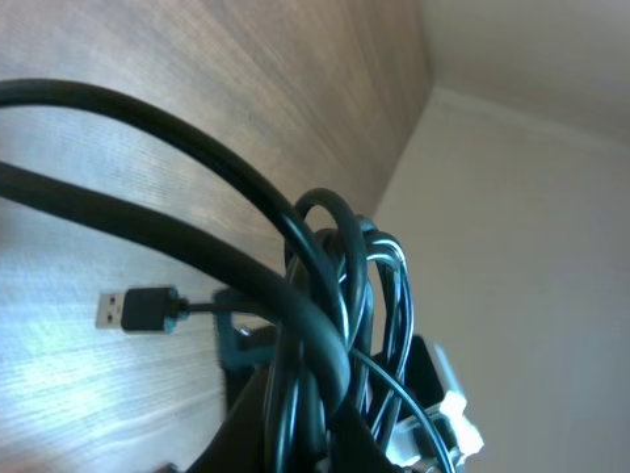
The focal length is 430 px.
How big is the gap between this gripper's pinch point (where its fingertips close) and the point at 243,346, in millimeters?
160

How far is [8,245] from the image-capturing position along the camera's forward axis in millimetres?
244

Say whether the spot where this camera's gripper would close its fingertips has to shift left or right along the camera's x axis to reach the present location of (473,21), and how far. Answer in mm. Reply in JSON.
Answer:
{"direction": "right", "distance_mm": 232}

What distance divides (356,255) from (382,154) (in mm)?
716

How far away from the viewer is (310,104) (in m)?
0.480

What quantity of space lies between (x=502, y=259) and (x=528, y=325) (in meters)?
0.127

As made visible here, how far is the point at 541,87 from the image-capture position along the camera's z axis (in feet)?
2.360

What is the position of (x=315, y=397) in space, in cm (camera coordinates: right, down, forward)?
(0.0, 2.8, 7.4)

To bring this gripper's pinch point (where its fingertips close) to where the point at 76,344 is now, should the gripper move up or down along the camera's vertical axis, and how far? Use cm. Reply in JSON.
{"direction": "down", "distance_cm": 5.1}

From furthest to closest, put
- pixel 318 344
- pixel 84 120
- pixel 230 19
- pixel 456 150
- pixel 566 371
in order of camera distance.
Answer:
1. pixel 456 150
2. pixel 566 371
3. pixel 230 19
4. pixel 84 120
5. pixel 318 344

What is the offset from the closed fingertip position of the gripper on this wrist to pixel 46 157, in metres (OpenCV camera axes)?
(-0.153, -0.081, 0.147)

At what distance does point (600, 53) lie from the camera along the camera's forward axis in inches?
22.53

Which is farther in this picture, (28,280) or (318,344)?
(28,280)

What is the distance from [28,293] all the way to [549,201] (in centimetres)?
82.3

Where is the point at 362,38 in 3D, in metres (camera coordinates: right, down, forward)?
(0.058, -0.242, 0.522)

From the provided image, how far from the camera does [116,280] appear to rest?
1.094ft

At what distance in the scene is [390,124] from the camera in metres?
0.746

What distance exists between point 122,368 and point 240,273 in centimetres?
38.0

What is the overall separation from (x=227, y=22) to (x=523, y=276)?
0.703 meters

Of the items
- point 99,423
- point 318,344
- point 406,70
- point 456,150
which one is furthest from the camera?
point 456,150

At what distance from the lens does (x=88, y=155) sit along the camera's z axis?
0.870 ft

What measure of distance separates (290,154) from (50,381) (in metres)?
0.321

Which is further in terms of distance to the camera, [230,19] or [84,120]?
[230,19]

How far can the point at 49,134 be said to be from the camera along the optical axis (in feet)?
0.780

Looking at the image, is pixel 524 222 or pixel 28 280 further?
pixel 524 222

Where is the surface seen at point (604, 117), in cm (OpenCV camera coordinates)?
(48.6, -20.0, 73.0)

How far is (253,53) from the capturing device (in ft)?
1.188
